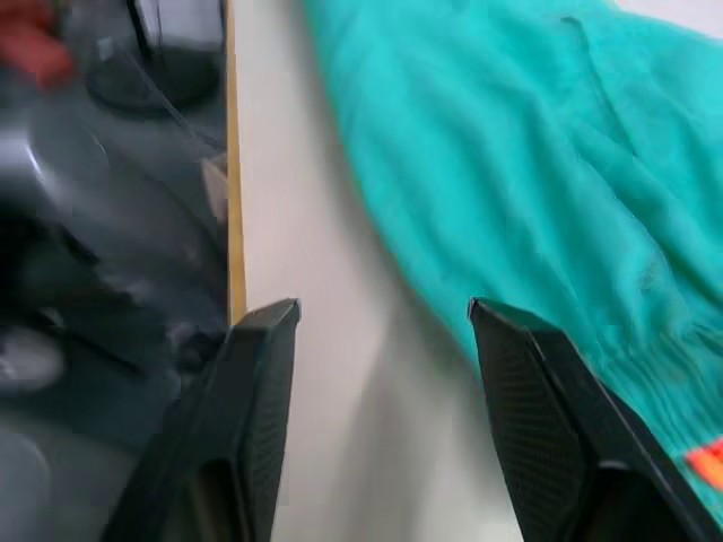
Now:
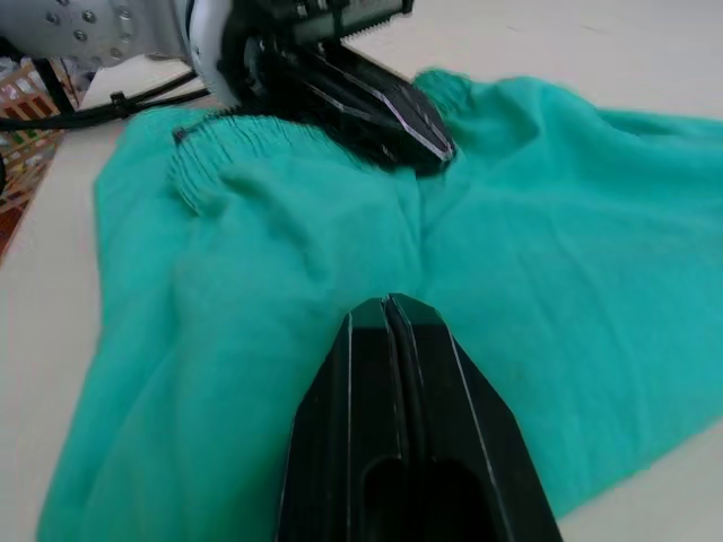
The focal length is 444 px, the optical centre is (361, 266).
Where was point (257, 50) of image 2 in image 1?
out of view
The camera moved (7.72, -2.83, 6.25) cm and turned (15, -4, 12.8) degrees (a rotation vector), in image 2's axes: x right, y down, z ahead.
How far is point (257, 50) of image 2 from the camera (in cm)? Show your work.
Same point in image 1: out of view, so can't triangulate
Depth ≈ 16.4 cm
